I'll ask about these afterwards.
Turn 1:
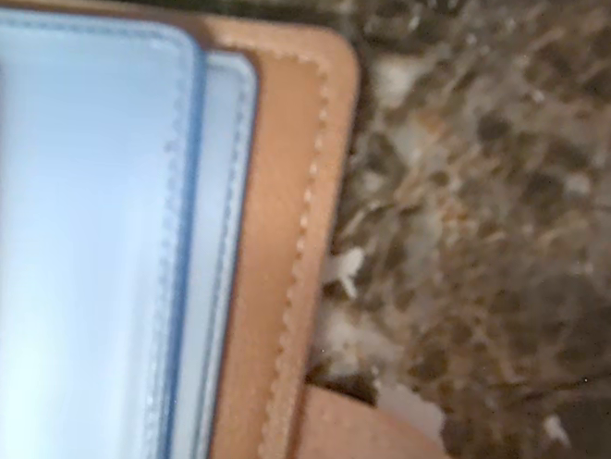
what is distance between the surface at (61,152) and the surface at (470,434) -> About 6.3 cm.
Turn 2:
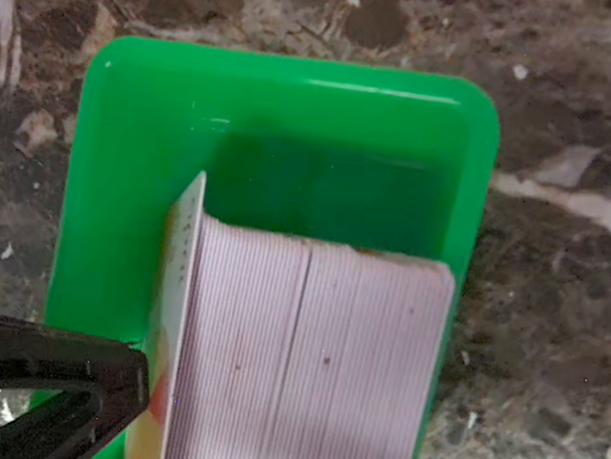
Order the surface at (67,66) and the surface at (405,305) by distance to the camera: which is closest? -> The surface at (405,305).
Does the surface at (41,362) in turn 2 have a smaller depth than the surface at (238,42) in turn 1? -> No.
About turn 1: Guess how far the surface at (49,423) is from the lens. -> About 7.5 cm.
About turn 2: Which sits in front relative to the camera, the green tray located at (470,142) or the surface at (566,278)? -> The green tray located at (470,142).
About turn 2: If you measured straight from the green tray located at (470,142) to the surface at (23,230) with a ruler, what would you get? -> About 14.7 cm.
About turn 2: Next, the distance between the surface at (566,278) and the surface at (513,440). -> About 4.0 cm.
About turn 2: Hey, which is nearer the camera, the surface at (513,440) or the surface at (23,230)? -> The surface at (513,440).
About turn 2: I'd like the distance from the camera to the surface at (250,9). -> About 18.8 cm.
